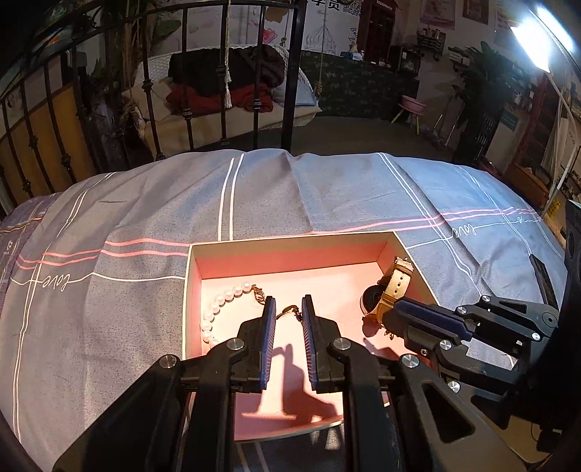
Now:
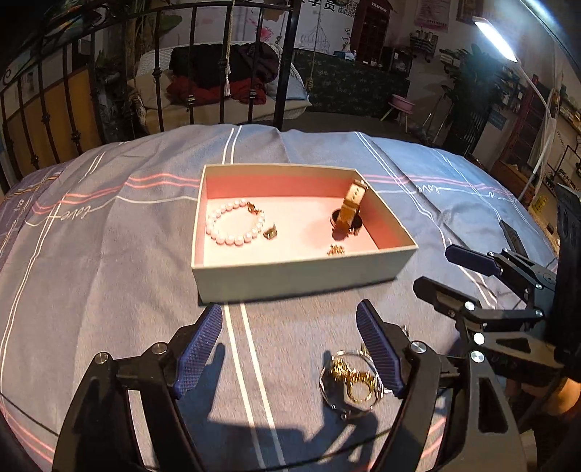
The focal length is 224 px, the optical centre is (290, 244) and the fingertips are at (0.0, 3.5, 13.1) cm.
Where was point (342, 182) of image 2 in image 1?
[375, 247]
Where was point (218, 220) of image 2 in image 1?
[217, 317]
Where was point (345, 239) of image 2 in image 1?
[378, 333]
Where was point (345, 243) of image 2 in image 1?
[378, 340]
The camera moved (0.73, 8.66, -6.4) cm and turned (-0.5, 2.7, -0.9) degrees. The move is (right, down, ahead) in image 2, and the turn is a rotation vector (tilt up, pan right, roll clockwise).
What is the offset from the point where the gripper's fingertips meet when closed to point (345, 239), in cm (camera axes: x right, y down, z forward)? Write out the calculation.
Same point in image 1: (378, 333)
Lens distortion: too large to triangulate
Depth ≈ 25.3 cm
Right of the camera ≈ 6.4 cm
Down from the camera ≈ -0.7 cm
Offset = (right, down, depth) − fingertips = (6.4, -0.7, 25.3) − (0.0, 3.5, 13.1) = (6.4, -4.2, 12.2) cm
Would closing now pinch that exact spot? no
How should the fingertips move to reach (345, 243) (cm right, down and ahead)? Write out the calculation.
Same point in image 1: (378, 340)
Lens distortion: too large to triangulate
Depth ≈ 24.8 cm
Right of the camera ≈ 6.3 cm
Down from the camera ≈ -0.2 cm
Offset = (right, down, depth) − fingertips = (6.3, -0.2, 24.8) − (0.0, 3.5, 13.1) = (6.3, -3.7, 11.7) cm
Would closing now pinch that exact spot? no
